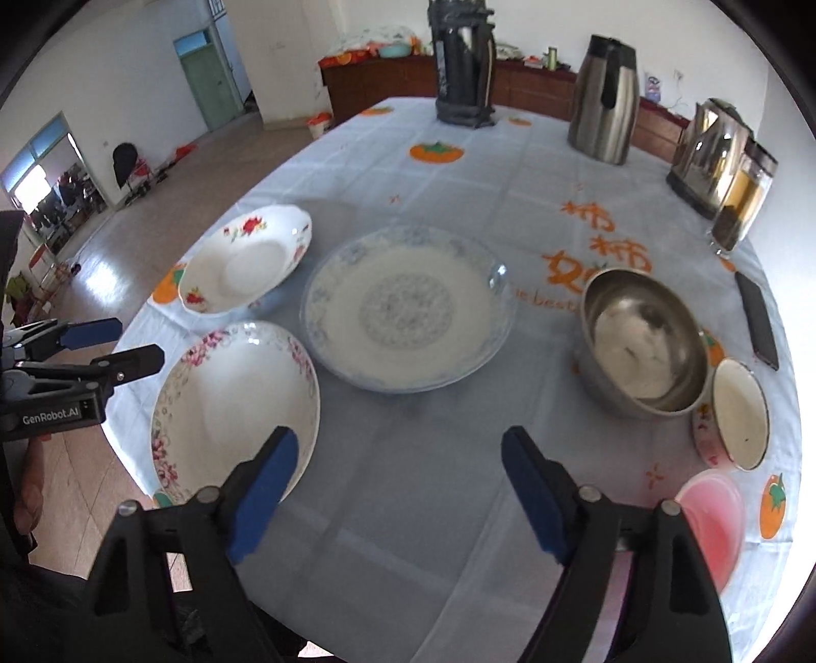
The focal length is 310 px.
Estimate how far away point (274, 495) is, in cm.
8.6
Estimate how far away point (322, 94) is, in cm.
210.3
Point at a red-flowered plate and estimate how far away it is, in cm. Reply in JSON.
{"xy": [250, 254], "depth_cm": 34.8}
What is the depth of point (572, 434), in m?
0.202
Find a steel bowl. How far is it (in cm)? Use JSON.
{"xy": [641, 355], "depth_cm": 19.9}
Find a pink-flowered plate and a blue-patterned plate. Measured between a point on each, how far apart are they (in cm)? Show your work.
Pink-flowered plate: pixel (248, 378), depth ≈ 25.7 cm
Blue-patterned plate: pixel (406, 309), depth ≈ 27.1 cm
Difference across the image ≈ 15.5 cm
Depth difference = 27.1 - 25.7 = 1.4 cm
Total distance = √(difference across the image² + depth difference²) = √(15.5² + 1.4²) = 15.6 cm
